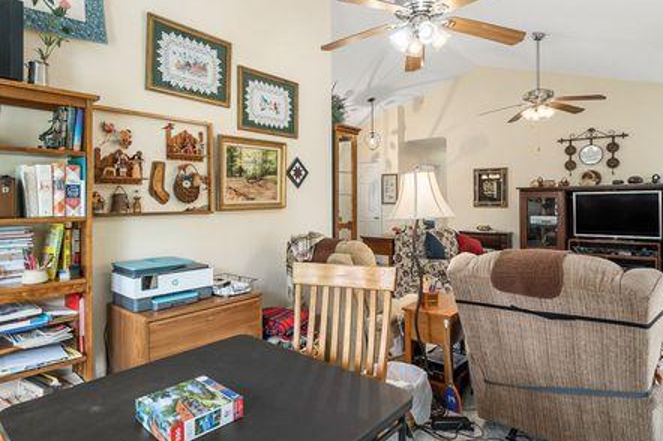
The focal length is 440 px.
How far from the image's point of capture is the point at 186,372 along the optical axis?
1.37 meters

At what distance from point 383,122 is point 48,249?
7.27m

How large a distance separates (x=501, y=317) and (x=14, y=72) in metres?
2.40

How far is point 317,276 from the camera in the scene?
1.80 metres

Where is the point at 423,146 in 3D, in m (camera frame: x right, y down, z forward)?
(1.81, -1.46, 8.72)

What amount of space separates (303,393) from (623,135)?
266 inches

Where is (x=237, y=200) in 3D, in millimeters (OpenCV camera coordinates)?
(-703, -151, 3261)

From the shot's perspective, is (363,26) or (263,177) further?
(363,26)

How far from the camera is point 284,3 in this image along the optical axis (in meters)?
3.64

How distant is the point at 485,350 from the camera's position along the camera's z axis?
84.6 inches

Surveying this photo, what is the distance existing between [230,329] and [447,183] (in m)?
6.10

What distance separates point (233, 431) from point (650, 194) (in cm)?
656

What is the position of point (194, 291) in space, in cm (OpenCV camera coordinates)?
(-78, 41, 247)

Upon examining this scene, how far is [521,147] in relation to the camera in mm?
7075

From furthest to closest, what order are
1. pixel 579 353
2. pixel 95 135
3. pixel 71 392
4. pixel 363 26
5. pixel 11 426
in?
pixel 363 26 > pixel 95 135 > pixel 579 353 > pixel 71 392 > pixel 11 426

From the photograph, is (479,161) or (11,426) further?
(479,161)

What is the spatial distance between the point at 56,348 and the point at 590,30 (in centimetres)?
527

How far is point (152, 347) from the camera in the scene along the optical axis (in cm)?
216

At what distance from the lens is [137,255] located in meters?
2.64

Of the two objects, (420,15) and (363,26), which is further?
(363,26)

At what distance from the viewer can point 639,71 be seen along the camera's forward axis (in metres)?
5.58

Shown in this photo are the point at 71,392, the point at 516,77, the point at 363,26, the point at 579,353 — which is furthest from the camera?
the point at 516,77

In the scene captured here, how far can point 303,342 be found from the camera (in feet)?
9.76
